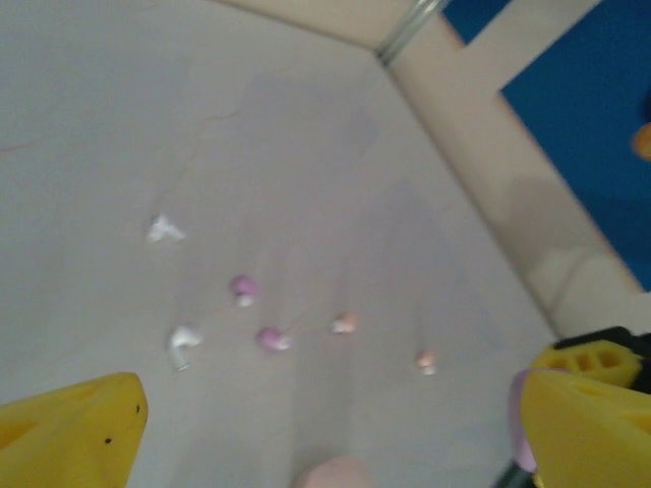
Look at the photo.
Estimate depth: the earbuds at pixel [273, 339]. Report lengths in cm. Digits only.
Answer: 34.2
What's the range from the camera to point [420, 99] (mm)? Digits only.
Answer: 847
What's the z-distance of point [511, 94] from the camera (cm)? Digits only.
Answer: 72.0
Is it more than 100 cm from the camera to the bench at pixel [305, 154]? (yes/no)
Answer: No.
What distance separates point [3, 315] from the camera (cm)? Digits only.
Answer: 24.7
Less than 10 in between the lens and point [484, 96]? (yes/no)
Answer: No.
